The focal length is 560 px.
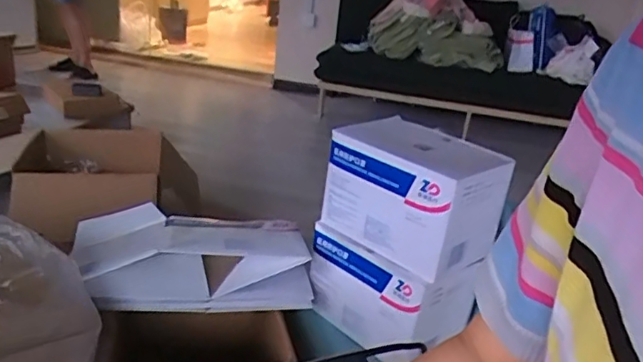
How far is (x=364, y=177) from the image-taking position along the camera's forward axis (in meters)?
0.987

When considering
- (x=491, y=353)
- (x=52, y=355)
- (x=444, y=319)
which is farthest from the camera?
(x=444, y=319)

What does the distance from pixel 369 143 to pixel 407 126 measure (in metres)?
0.116

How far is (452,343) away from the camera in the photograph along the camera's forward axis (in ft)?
1.285

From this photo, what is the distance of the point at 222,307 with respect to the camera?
3.365ft

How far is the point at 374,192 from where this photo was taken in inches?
38.47

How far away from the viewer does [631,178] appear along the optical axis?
23.0cm

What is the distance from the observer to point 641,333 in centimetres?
19.7

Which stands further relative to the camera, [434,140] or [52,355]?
[434,140]

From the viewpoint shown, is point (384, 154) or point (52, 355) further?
point (384, 154)

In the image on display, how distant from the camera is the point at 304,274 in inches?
41.40

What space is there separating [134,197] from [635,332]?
80.08 inches

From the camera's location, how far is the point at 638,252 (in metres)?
0.216

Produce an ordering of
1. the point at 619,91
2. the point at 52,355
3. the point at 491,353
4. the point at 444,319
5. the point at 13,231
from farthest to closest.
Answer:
the point at 444,319 > the point at 13,231 > the point at 52,355 > the point at 491,353 > the point at 619,91

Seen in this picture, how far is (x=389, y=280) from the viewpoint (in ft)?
3.251

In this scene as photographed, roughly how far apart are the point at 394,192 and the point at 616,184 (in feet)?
2.318

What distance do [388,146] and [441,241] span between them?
0.688 feet

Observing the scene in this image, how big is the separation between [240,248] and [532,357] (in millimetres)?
763

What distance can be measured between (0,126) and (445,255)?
184.3 centimetres

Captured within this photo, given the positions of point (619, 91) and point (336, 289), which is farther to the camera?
point (336, 289)

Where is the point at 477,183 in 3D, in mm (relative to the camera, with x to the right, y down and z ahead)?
(252, 4, 910)

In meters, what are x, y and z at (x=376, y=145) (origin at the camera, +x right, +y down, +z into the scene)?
(0.100, -0.064, 1.017)

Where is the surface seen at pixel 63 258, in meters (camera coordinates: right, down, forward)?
(-0.390, 0.117, 0.851)
